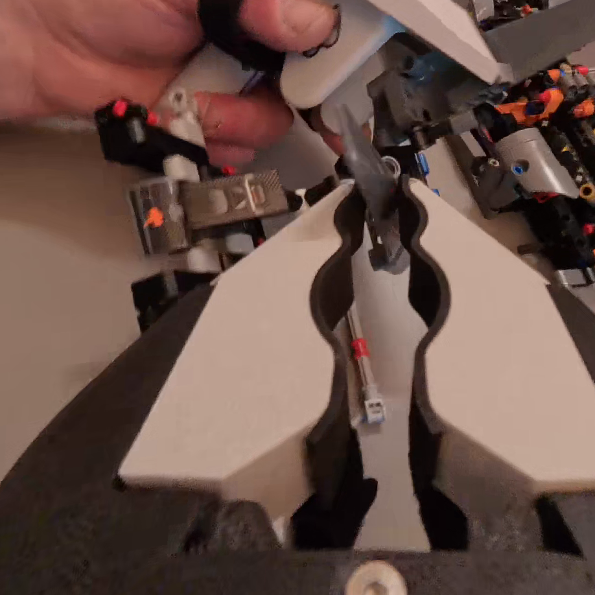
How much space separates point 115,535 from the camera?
6.6cm

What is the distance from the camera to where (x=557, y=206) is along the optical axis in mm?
248

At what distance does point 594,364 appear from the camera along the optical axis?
0.244 ft

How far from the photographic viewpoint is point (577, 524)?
5.8cm

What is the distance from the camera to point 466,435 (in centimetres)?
6.8

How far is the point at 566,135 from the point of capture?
0.268 metres

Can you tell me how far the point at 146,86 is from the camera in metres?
0.228
